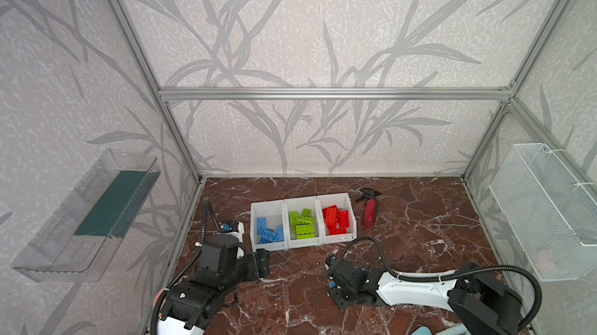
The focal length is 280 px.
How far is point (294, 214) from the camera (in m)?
1.086
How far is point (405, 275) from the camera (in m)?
0.588
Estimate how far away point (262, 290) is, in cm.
90.9
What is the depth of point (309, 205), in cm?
105.8
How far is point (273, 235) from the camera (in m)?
0.985
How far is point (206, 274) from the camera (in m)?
0.527
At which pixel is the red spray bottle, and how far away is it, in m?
(370, 207), 1.077 m
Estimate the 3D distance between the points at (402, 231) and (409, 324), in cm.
33.1
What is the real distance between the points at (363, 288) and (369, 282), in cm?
2.1
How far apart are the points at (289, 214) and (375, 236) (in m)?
0.334
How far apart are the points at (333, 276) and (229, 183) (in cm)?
71.3
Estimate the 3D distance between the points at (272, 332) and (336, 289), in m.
0.231
